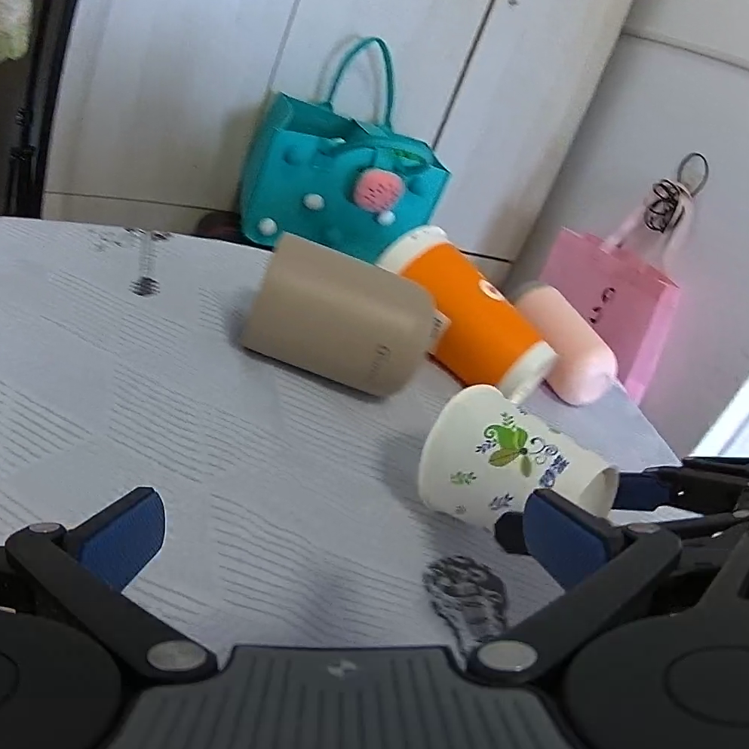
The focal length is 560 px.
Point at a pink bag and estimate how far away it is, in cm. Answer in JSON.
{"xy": [626, 304], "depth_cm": 92.6}
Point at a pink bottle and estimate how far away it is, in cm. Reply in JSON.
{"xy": [572, 342], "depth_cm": 43.1}
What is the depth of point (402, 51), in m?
0.894
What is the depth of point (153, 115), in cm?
82.7
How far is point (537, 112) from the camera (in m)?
1.067
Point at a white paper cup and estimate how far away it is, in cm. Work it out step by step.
Pixel: (505, 461)
Edge pixels: (482, 528), (548, 425)
Size in the image = sqrt((548 - 482)**2 + (528 - 425)**2) = 122 px
True size ~ 5.5 cm
Distance = focal length * true size / size in the image = 560 * 5.5 / 122 = 25.2 cm
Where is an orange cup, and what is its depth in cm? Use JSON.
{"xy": [475, 310], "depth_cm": 38.4}
